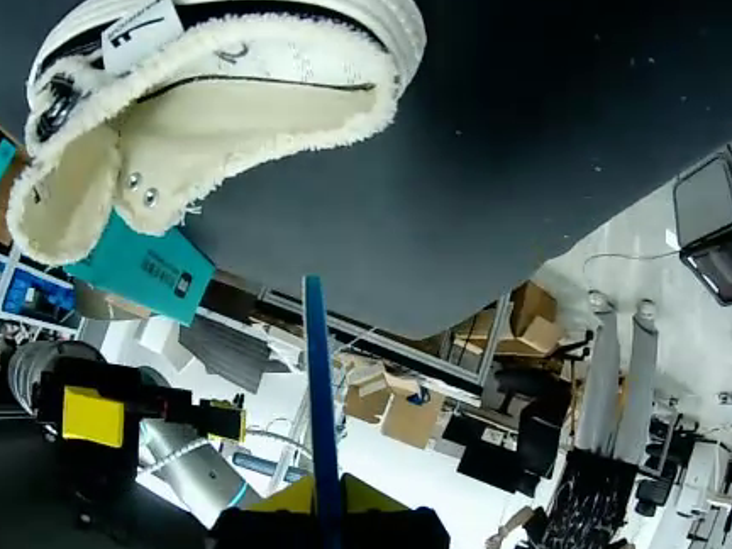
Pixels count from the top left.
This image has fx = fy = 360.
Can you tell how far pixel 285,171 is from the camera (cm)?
About 27.3 centimetres
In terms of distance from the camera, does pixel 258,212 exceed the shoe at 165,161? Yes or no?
Yes
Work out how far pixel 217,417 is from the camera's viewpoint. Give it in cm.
About 20.7 centimetres
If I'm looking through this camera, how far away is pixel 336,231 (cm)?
About 35.3 centimetres
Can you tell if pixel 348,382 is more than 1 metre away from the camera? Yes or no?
Yes
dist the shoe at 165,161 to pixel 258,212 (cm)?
About 21.5 centimetres
